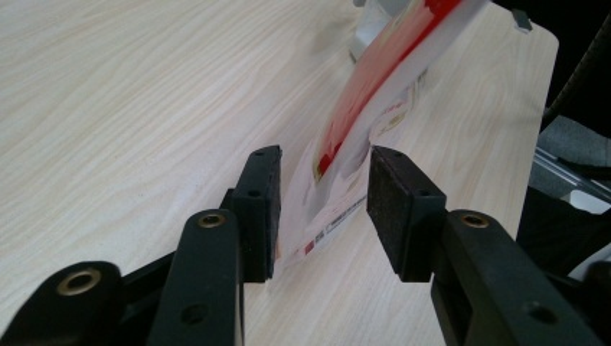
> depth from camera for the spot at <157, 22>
30.5 cm.
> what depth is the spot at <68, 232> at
About 19.3 cm.
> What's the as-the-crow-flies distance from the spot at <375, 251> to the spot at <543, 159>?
Around 131.6 cm, point to point.
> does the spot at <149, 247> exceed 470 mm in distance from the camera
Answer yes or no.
no
